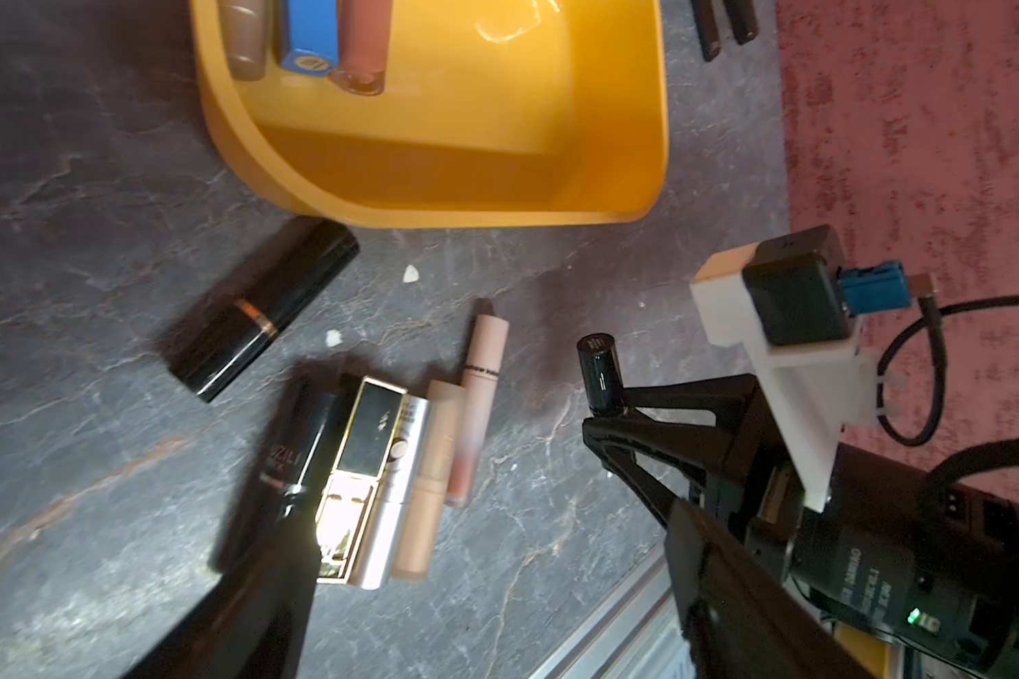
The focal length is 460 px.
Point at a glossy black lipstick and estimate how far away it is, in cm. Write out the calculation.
Location: (599, 376)
Edge pixels: (593, 333), (610, 416)
Apparent span = √((610 - 593)² + (416 - 333)²) = 85 px
Actual span ≈ 4.3 cm
Distance from the camera = focal length × actual span / apparent span = 460 × 4.3 / 85 = 23.3 cm
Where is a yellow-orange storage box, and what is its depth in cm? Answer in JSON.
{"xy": [623, 79], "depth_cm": 29.2}
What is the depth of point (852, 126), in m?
0.624
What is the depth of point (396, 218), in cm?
15.6
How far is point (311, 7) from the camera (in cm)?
18.2
